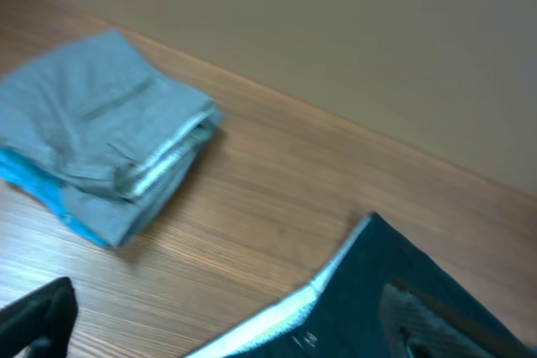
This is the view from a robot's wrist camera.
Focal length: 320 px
To line the gripper up with the black fabric at pixel (340, 332), it needs to move 5.8 inches right.
The along-axis distance from the fingertips to the black fabric at pixel (340, 332) works out to 9.0 inches.
From the hand camera's perspective, the black fabric at pixel (340, 332) is offset from the gripper centerline by 12.0 inches down.
